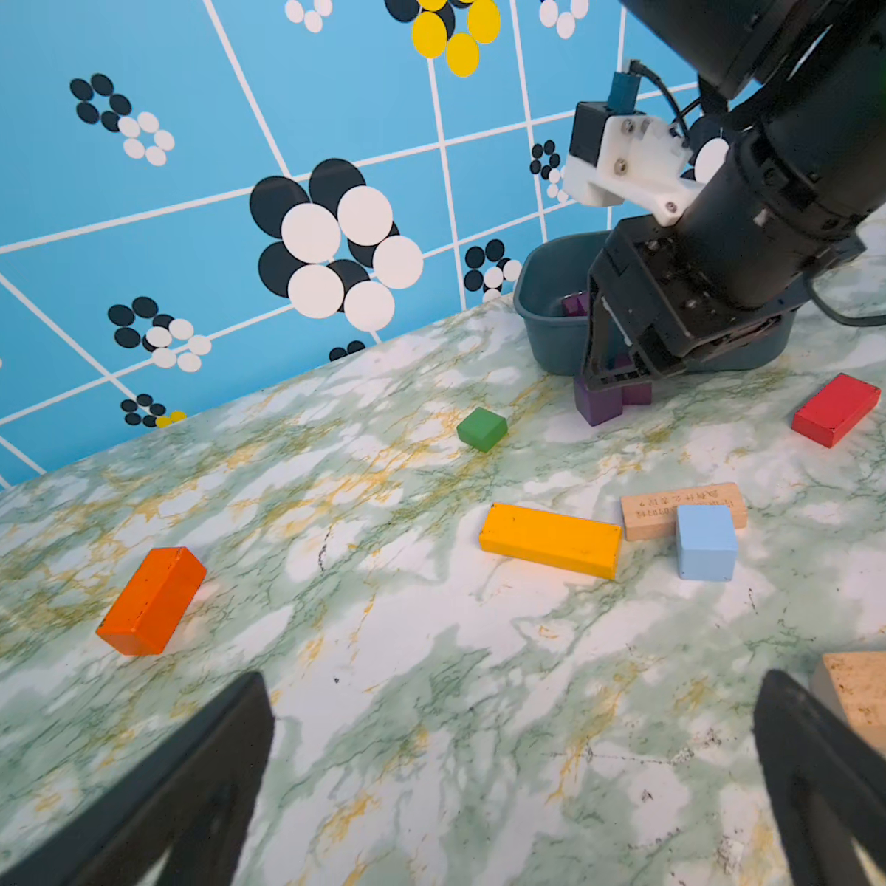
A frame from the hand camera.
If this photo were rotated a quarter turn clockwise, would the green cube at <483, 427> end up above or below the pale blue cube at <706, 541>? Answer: above
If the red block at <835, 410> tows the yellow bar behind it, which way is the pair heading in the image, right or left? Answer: right
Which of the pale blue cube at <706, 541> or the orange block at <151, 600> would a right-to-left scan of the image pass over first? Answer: the pale blue cube
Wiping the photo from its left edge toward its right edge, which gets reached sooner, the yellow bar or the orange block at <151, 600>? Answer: the orange block
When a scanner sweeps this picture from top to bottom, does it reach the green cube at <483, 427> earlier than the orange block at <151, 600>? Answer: yes
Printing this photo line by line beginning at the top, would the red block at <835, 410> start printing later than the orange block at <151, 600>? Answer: no
